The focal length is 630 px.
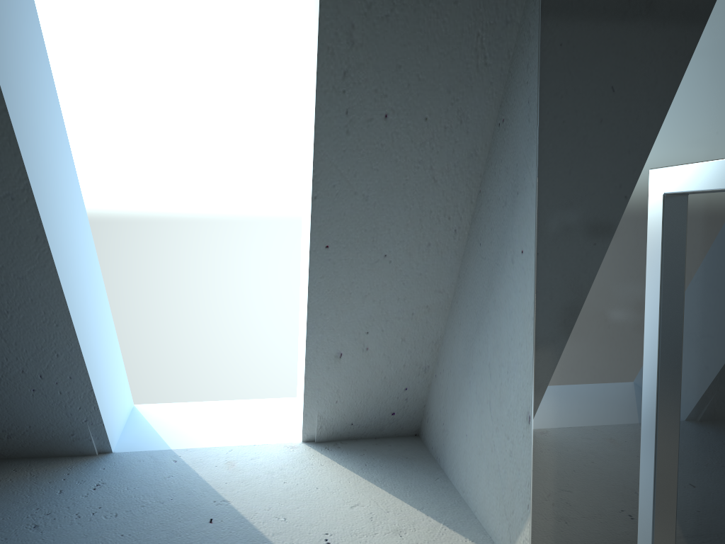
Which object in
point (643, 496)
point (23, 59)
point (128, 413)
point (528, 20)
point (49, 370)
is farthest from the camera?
point (128, 413)

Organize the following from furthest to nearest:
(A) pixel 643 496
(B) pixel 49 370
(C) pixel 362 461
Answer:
1. (C) pixel 362 461
2. (B) pixel 49 370
3. (A) pixel 643 496

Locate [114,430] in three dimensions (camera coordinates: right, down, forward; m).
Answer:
(-0.88, 0.56, 2.24)

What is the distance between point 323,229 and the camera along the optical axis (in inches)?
65.9

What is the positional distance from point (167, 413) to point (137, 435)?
19cm

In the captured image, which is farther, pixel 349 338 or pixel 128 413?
pixel 128 413

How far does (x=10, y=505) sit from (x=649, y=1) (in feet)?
6.52

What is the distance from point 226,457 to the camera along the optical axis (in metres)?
2.16

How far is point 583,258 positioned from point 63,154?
139 centimetres

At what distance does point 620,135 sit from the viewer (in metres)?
0.99

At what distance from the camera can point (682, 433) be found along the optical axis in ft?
2.79

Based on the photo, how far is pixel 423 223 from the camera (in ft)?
5.59

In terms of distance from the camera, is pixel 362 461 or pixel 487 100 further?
pixel 362 461

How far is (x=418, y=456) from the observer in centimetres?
216

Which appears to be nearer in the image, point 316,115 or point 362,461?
point 316,115

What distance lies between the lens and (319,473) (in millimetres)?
2017

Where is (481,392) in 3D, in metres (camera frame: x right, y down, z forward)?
(0.31, 0.32, 1.66)

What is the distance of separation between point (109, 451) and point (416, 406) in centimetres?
109

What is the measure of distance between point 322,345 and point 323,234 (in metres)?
0.44

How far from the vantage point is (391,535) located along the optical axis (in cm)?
161

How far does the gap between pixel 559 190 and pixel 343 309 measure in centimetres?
85

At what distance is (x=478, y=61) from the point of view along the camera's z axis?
1.42 m

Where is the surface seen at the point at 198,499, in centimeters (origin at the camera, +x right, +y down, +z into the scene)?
(-48, 66, 183)
